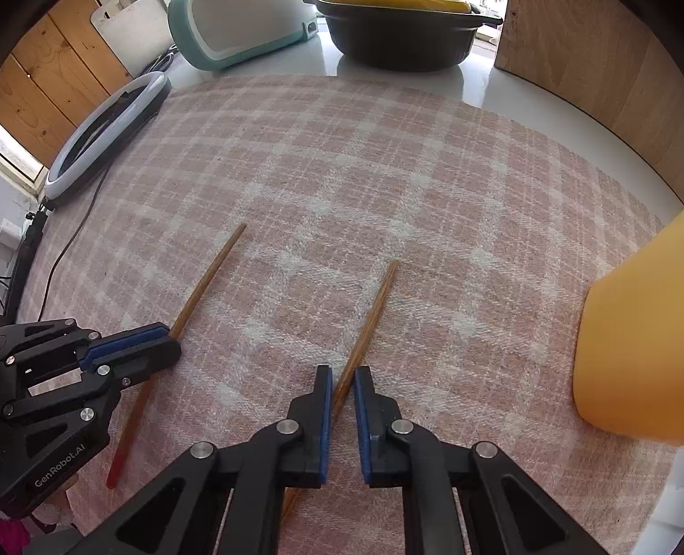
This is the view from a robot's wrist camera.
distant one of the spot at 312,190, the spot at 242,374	the spot at 312,190
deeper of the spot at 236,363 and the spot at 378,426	the spot at 236,363
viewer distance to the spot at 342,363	0.127 m
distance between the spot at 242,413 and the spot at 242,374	0.021 m
